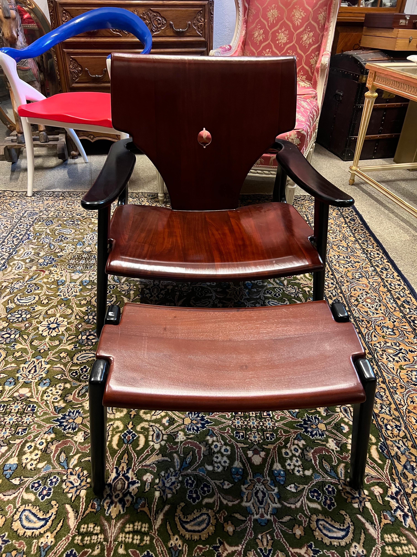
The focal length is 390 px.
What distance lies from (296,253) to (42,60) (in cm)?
311

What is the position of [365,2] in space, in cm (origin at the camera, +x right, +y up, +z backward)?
(137, 240, -336)

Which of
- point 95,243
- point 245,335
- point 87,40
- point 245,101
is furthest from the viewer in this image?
point 87,40

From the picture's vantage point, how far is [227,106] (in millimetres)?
1443

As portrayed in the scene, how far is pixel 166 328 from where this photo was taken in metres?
1.04

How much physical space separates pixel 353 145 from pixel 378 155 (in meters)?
0.26

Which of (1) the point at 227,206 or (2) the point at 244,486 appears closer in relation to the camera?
(2) the point at 244,486

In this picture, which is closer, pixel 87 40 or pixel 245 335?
pixel 245 335

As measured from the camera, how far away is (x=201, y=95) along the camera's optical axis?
55.9 inches

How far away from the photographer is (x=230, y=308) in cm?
113

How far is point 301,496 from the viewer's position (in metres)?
1.07

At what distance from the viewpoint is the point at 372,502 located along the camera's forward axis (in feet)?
3.46

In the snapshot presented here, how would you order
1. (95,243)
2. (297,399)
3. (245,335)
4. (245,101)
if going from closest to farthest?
1. (297,399)
2. (245,335)
3. (245,101)
4. (95,243)

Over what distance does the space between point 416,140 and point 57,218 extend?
2.71 metres

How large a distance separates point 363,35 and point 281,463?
3545 millimetres

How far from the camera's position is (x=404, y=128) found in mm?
3113

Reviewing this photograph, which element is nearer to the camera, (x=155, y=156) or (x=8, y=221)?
(x=155, y=156)

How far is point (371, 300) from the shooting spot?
178cm

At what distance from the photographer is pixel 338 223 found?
2.39 meters

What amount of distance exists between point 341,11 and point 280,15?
3.55ft

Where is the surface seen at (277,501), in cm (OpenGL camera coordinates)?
(19, -61, -106)

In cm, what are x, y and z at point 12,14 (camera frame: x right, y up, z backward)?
(-148, 199, -290)

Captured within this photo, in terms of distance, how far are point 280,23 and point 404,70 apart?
905 mm
